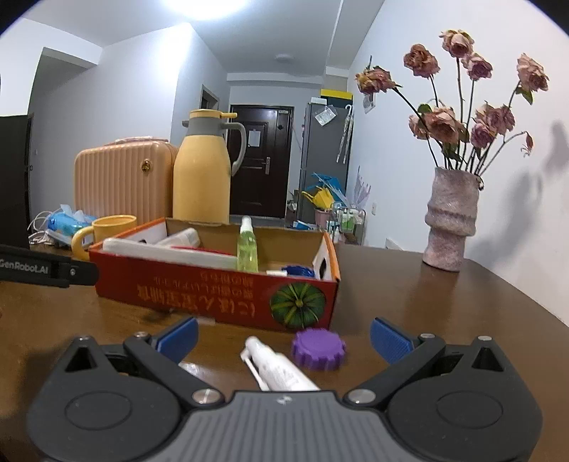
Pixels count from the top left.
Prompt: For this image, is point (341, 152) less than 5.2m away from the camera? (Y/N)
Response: Y

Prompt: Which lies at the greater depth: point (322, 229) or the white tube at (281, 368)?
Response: point (322, 229)

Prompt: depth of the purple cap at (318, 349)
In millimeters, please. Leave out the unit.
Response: 241

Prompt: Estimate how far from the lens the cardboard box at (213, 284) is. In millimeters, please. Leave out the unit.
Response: 278

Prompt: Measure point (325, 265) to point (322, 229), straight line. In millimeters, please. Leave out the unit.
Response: 2406

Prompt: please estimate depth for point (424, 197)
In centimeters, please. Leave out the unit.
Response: 111.1

